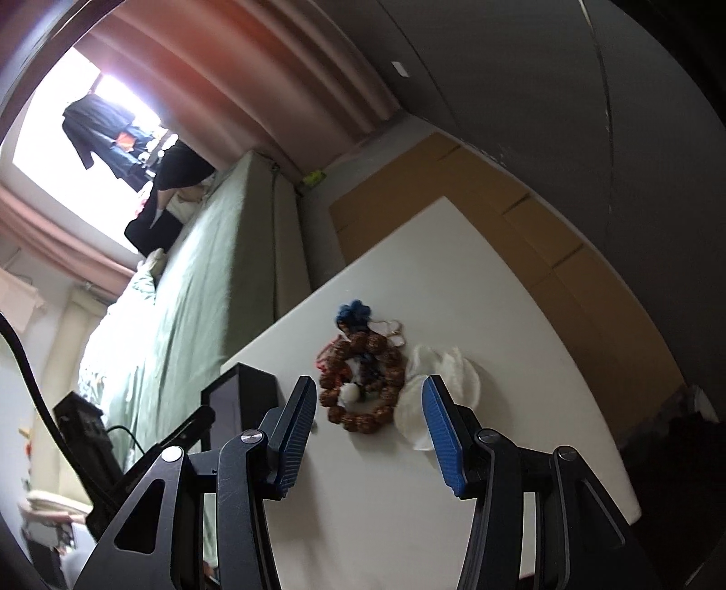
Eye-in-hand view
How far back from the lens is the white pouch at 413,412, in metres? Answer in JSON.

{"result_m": 0.207}

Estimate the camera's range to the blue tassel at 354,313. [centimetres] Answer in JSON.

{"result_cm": 28.4}

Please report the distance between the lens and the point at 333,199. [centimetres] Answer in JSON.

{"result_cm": 135.1}

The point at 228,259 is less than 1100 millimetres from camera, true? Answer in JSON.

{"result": true}

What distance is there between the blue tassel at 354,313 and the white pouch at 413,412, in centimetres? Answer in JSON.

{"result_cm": 12.0}

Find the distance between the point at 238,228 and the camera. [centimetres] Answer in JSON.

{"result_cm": 76.6}

